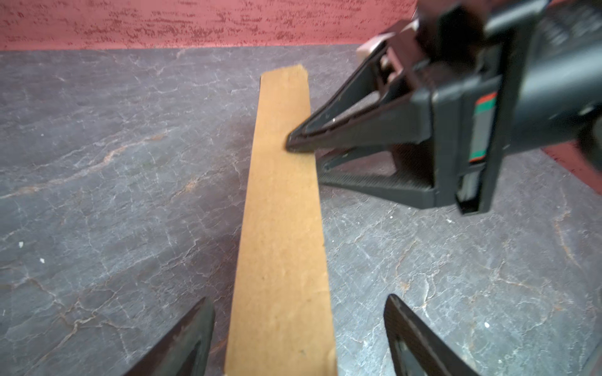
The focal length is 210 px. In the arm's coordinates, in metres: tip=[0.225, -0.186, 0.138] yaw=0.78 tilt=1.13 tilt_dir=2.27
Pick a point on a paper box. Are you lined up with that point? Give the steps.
Paper box: at (280, 228)
Spot straight below the gripper: (296, 309)
Error right in the picture: about -0.010 m
Error up in the picture: about 0.034 m
Picture right, in the arm's axes = (cos(yaw), sin(yaw)) = (cos(0.78), sin(0.78)) = (0.711, 0.703)
Picture up, in the arm's axes = (-sin(yaw), cos(yaw)) = (-0.703, 0.711)
Move = error right * picture right + error up * picture up = -0.010 * (0.711, 0.703) + 0.034 * (-0.703, 0.711) = (-0.031, 0.017) m
Goal = tip + move = (0.225, -0.186) + (-0.031, 0.017) = (0.194, -0.169) m
Distance to move = sqrt((-0.031)^2 + 0.017^2) = 0.035 m
Lined up (within 0.02 m)? 0.035 >= 0.02, so no
